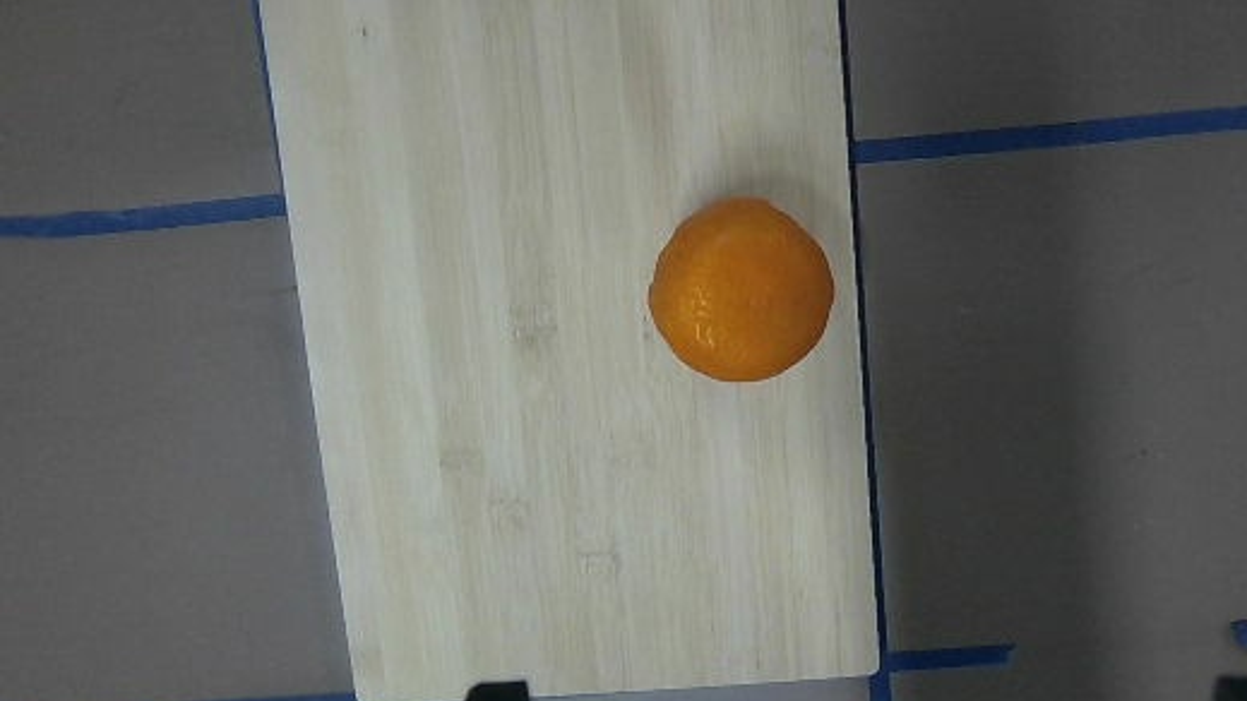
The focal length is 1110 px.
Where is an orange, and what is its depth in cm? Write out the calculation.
Pixel: (738, 298)
Edge pixels: (678, 230), (804, 355)
Size in pixels = sqrt((804 - 678)^2 + (355 - 230)^2) = 177 px
Physical size ≈ 6.9 cm
Depth = focal length * physical size / size in pixels = 1110 * 6.9 / 177 = 43.3 cm
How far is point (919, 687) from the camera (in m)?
0.525
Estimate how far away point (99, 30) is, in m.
0.475
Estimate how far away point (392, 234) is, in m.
0.482
